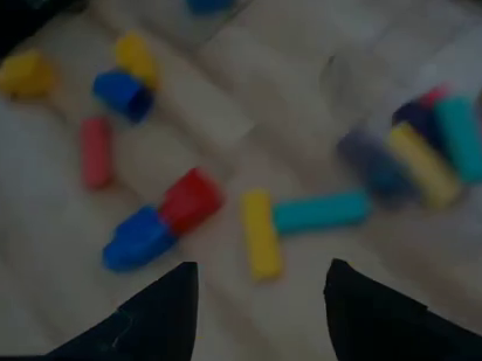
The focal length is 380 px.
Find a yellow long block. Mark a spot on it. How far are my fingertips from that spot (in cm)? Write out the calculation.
Where the fingertips would meet: at (264, 276), depth ≈ 10.9 cm
Yellow long block: at (266, 262), depth ≈ 30.3 cm
Ahead = object depth - fingertip depth = 30.3 - 10.9 = 19.4 cm
Right of the fingertips ≈ 2.0 cm
Down from the fingertips ≈ 2.2 cm
Distance = √(ahead² + right² + down²) = √(19.4² + 2.0² + 2.2²) = 19.6 cm
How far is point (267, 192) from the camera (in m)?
0.340
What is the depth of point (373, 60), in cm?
37.1
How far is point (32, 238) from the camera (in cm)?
36.5
